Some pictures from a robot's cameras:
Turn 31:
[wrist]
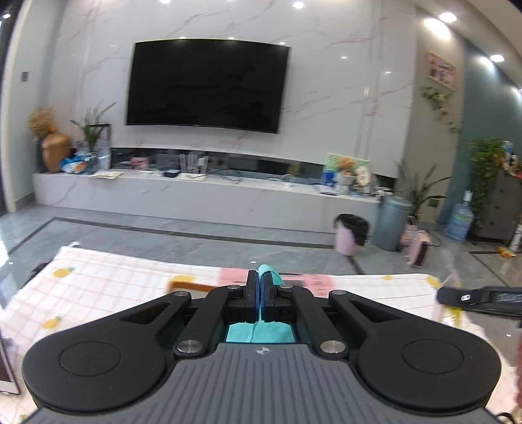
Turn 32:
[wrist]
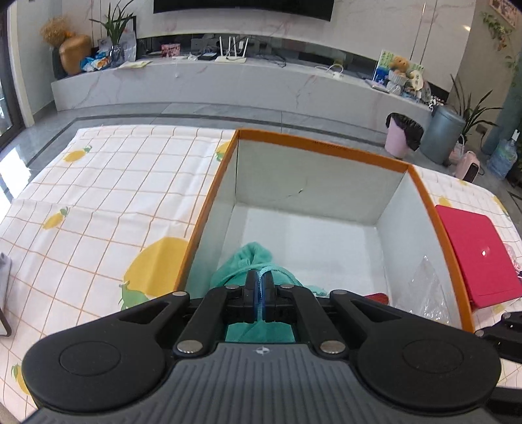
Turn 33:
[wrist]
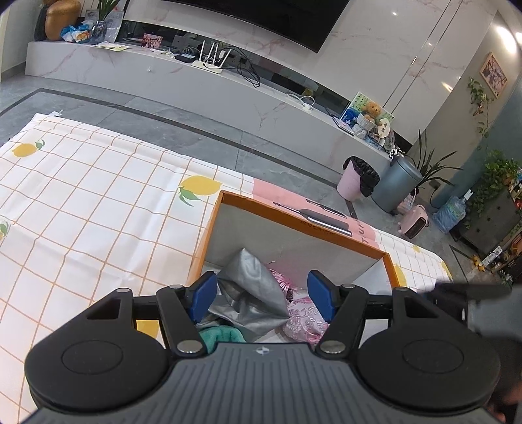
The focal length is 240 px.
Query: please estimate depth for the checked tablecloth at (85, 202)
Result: 0.26 metres
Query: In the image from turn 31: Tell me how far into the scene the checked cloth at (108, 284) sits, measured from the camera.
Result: 0.47 metres
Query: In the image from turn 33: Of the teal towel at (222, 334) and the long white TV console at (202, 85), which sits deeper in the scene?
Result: The long white TV console
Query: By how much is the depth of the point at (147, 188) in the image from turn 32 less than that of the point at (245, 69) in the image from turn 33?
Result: 1.10 metres
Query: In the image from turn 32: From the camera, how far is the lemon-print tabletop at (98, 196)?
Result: 0.31 metres
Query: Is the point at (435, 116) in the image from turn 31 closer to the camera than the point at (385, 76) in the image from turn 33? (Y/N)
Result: N
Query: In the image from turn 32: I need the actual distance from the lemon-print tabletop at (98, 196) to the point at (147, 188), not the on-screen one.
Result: 0.08 metres
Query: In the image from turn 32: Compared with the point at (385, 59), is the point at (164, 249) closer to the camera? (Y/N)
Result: Y
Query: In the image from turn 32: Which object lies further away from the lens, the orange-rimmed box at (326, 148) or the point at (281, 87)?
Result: The point at (281, 87)
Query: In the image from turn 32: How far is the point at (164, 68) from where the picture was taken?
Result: 1.29 metres
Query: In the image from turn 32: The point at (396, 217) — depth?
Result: 0.26 metres
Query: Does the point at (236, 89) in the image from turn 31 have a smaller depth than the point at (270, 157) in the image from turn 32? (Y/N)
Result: N
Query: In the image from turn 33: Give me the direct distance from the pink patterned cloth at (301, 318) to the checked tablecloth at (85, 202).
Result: 0.31 metres
